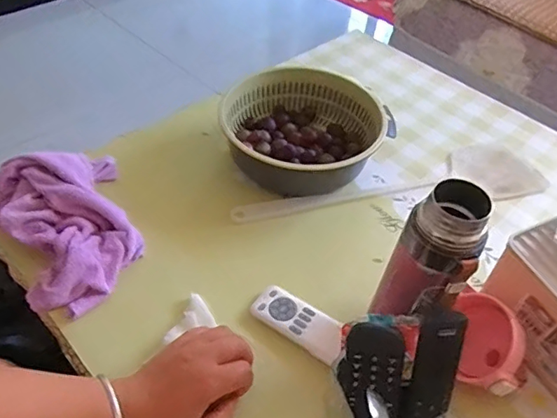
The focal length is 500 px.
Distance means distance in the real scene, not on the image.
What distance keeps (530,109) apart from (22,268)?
45.54 inches

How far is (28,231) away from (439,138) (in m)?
0.592

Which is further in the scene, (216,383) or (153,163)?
(153,163)

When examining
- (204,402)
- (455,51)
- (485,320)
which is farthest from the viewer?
(455,51)

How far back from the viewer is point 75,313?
0.527 metres

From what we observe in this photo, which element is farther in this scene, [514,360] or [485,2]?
[485,2]

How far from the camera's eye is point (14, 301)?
83.5 cm

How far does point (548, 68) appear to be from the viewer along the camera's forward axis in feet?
3.870

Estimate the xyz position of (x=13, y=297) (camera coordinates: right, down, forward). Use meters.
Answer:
(-0.449, 0.149, 0.833)

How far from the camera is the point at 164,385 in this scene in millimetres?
435

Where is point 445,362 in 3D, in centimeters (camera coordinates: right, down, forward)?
(13.2, 12.1, 40.3)

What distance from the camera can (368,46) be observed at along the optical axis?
3.257 feet

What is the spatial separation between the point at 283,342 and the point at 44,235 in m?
0.290

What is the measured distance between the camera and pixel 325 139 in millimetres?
717

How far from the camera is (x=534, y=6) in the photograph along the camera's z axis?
127.2 centimetres

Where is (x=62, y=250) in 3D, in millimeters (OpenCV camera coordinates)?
(-240, 46, 548)

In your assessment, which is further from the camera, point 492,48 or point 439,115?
point 492,48

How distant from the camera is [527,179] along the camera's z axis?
74.6 cm

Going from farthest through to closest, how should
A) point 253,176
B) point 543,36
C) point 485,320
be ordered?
point 543,36, point 253,176, point 485,320

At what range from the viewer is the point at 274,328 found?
1.759 ft

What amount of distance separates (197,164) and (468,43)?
0.924 metres

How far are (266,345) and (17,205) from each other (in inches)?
12.85

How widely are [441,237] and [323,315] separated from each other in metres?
0.186
